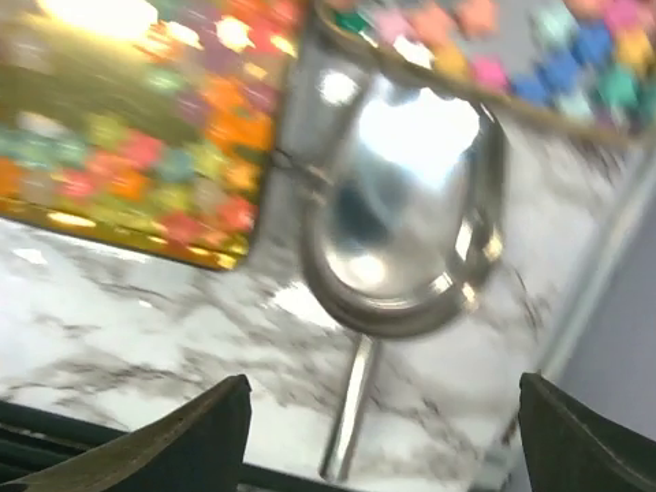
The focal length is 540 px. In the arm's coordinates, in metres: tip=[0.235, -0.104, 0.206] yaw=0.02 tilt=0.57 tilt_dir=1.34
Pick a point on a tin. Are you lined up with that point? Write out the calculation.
Tin: pixel (130, 238)
Where the gripper would land: (344, 247)
Gap right in the image: about -0.121 m
Gap up in the image: about 0.014 m
Image right, in the arm's axes = (cos(yaw), sin(yaw)) = (cos(0.02), sin(0.02)) = (1.000, 0.020)
Image up, in the arm's axes = (-sin(yaw), cos(yaw)) = (-0.020, 1.000)
Move = gap right * image right + gap up * image up = -0.121 * (1.000, 0.020) + 0.014 * (-0.020, 1.000) = (-0.121, 0.012) m
Target = tip + move = (0.235, -0.104) + (-0.121, 0.012) = (0.114, -0.092) m
Length of the move = sqrt((-0.121)^2 + 0.012^2) = 0.122 m
Lined up (within 0.02 m)? 0.122 >= 0.02, so no
